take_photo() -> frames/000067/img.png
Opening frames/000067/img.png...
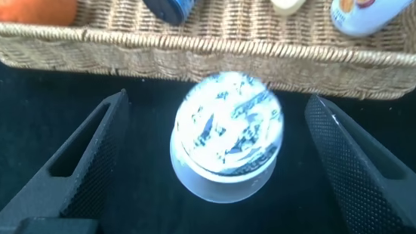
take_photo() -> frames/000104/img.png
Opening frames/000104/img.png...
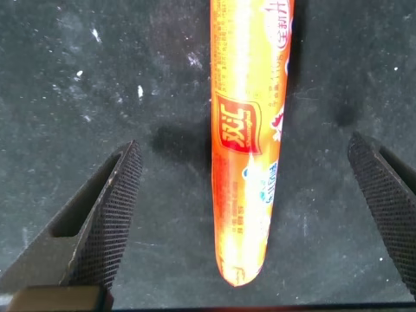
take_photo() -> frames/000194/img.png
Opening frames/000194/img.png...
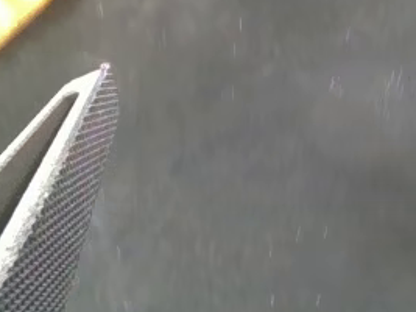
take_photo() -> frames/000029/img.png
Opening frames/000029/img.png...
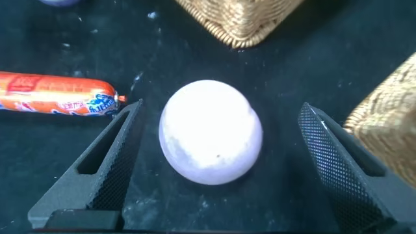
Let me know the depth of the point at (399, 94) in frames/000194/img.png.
Approx. 30.3 cm.
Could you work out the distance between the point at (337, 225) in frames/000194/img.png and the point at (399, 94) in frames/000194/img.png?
Approx. 9.4 cm.
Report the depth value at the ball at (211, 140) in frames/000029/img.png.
Approx. 12.1 cm.
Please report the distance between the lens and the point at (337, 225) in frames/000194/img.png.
Approx. 27.6 cm.
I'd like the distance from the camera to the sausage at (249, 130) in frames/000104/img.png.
Approx. 10.5 cm.
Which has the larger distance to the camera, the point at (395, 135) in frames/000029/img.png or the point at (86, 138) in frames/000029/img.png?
The point at (86, 138) in frames/000029/img.png.
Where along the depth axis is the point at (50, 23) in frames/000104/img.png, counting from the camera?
Approx. 11.4 cm.
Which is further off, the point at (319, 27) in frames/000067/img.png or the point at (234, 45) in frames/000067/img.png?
The point at (319, 27) in frames/000067/img.png.
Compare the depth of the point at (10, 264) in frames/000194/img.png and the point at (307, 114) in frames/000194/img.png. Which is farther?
The point at (307, 114) in frames/000194/img.png.
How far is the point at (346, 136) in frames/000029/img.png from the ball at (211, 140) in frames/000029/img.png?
Approx. 6.6 cm.
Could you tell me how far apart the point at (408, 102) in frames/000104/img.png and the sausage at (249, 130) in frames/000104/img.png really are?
Approx. 8.2 cm.
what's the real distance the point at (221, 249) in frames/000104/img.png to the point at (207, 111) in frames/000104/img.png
Approx. 7.1 cm.
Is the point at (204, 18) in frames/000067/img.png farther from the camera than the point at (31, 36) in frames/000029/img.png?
Yep.
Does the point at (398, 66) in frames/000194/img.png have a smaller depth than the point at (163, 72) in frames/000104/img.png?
Nope.
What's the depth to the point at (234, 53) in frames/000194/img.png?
Approx. 32.3 cm.
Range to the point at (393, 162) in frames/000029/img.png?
Approx. 12.7 cm.
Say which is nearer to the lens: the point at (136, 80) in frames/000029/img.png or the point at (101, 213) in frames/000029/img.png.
The point at (101, 213) in frames/000029/img.png.
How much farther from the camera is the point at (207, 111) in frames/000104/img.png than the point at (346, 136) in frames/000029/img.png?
3.7 cm.
